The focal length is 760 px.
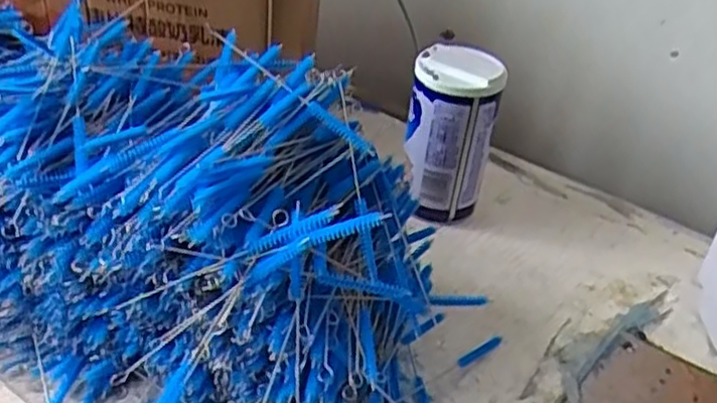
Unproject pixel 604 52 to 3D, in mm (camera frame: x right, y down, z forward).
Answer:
(222, -134, 680)

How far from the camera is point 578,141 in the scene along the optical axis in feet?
2.36

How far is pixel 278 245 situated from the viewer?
0.35 m

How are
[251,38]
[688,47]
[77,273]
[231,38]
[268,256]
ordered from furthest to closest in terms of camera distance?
[688,47], [251,38], [231,38], [77,273], [268,256]

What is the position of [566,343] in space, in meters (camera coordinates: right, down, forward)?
(0.139, 0.094, 0.504)

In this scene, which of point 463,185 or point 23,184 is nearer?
point 23,184

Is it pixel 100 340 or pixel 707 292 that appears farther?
pixel 707 292

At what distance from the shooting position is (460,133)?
543mm

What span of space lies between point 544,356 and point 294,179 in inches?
8.31

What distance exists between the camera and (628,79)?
2.239ft

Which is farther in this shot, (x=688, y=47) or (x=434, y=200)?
(x=688, y=47)

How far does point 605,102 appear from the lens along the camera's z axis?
0.70 meters

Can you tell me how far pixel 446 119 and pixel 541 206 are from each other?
0.14 metres

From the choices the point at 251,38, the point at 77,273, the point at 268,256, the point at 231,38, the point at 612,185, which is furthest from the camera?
the point at 612,185

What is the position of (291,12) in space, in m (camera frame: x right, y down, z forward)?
(-0.050, -0.141, 0.566)

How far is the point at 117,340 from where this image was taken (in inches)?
16.57

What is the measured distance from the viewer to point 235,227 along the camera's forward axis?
1.189 feet

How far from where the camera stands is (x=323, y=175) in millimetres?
419

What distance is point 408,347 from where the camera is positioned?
1.559 ft

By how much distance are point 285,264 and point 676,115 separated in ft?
1.55

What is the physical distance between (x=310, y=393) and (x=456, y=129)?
9.14 inches

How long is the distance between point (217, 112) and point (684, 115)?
0.45 m

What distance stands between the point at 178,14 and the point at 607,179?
0.42 metres
